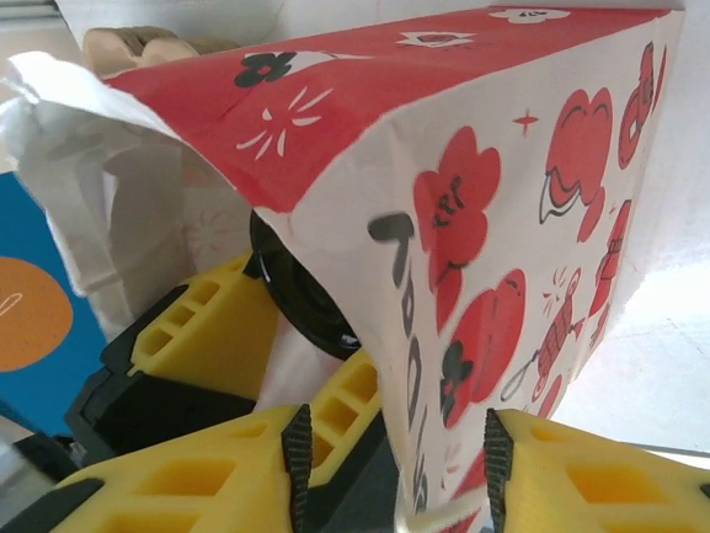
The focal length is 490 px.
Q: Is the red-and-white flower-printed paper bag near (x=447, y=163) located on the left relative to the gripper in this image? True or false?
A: false
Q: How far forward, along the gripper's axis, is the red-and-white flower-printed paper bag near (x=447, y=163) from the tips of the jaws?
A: 3.2 cm
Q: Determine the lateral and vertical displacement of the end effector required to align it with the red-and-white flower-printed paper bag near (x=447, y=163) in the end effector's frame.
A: 1.0 cm right, then 4.4 cm up
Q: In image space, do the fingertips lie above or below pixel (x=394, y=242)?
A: below
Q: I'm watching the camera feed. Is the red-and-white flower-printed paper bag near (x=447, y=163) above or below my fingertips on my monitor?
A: above
